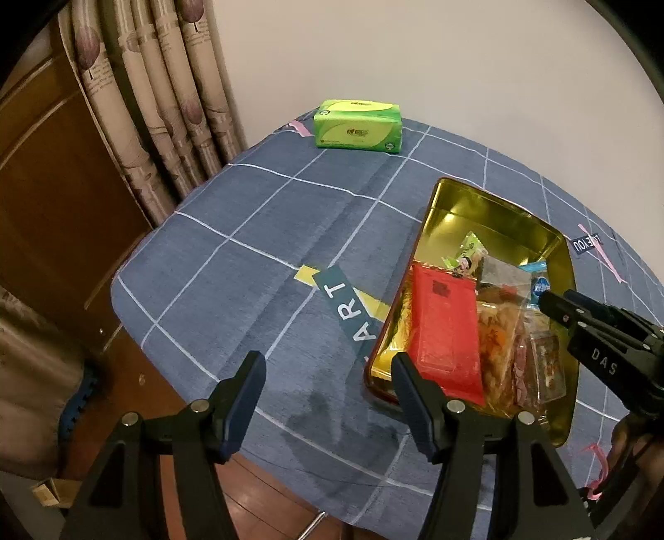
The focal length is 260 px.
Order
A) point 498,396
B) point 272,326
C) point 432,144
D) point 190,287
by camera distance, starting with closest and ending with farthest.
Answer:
point 498,396 < point 272,326 < point 190,287 < point 432,144

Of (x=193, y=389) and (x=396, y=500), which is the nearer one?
(x=396, y=500)

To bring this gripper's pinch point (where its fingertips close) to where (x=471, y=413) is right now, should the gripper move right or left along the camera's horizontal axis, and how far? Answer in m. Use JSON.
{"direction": "right", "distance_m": 0.046}

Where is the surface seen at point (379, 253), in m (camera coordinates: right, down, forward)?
(0.051, -0.032, 0.248)

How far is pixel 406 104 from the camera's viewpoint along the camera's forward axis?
413 millimetres

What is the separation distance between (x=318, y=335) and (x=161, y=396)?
2.547ft

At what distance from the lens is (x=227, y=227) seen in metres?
0.284

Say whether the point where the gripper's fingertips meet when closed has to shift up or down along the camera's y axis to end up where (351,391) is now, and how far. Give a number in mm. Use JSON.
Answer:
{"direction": "down", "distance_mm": 45}

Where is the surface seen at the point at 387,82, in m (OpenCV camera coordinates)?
(0.124, -0.423, 0.392)

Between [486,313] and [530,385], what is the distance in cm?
6.7

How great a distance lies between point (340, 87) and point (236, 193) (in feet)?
1.267

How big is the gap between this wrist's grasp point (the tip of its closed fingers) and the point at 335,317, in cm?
8.5

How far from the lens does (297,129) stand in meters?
0.415

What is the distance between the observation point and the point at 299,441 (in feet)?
0.532

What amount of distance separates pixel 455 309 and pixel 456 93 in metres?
0.450

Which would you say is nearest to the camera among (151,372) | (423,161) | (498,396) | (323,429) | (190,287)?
(498,396)

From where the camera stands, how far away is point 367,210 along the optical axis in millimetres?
282

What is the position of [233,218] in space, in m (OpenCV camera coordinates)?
(-0.117, -0.083, 0.292)

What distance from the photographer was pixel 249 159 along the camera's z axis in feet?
1.204

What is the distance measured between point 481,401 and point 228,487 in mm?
763

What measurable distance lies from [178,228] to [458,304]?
1.086 feet

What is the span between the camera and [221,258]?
0.848ft

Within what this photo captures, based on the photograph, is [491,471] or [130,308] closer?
[491,471]

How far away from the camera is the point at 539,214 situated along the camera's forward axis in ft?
0.923

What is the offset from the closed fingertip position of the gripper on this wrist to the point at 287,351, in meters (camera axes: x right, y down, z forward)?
(-0.032, 0.018, 0.070)

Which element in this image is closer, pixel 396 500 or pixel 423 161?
pixel 396 500

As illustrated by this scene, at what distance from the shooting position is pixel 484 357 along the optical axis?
0.481 ft
